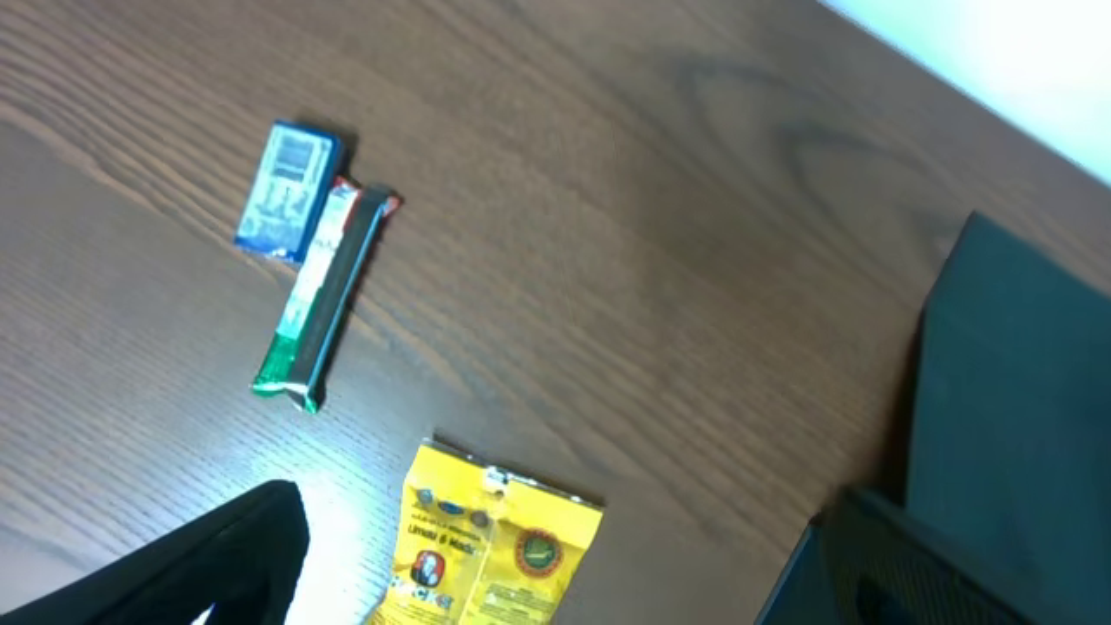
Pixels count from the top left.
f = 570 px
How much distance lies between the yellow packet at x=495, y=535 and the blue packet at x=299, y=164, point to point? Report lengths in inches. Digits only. 9.5
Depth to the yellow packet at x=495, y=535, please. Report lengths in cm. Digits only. 32.0
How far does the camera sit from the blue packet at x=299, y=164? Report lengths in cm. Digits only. 32.3
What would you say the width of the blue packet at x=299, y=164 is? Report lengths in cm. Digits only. 4.0
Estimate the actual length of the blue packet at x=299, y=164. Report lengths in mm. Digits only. 76
